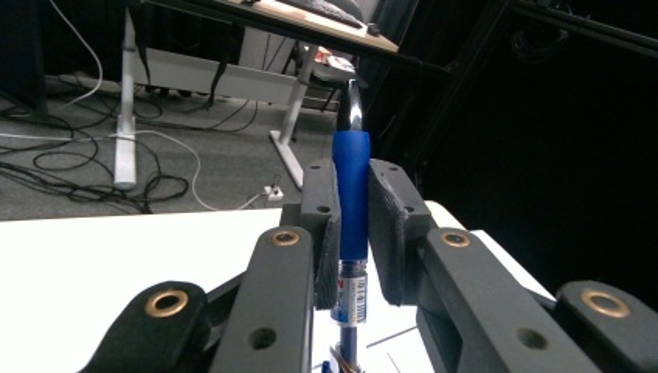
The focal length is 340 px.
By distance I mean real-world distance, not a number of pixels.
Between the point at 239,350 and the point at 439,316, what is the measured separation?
0.147 feet

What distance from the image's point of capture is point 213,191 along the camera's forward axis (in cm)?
137.7

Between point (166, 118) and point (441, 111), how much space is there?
1.294 metres

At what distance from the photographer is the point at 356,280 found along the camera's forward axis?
0.341ft

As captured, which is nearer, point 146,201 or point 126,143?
point 146,201

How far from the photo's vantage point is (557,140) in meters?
1.016

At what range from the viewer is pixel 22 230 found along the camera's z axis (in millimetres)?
299

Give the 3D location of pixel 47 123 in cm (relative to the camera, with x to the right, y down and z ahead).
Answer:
(-113.3, -25.4, 134.2)

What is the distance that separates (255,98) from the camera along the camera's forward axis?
64.70 inches

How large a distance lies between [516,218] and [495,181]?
0.144 meters

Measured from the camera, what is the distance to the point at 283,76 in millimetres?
1606

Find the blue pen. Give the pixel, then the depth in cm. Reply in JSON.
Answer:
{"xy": [353, 204], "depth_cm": 10.5}

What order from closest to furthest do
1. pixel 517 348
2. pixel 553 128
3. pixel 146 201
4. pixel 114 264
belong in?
pixel 517 348
pixel 114 264
pixel 553 128
pixel 146 201

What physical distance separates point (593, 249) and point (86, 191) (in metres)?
1.600

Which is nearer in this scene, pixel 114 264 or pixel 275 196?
pixel 114 264

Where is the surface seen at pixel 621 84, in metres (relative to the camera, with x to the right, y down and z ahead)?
(0.785, -0.274, 0.897)

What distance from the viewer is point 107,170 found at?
4.145 ft

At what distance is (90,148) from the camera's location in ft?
4.316
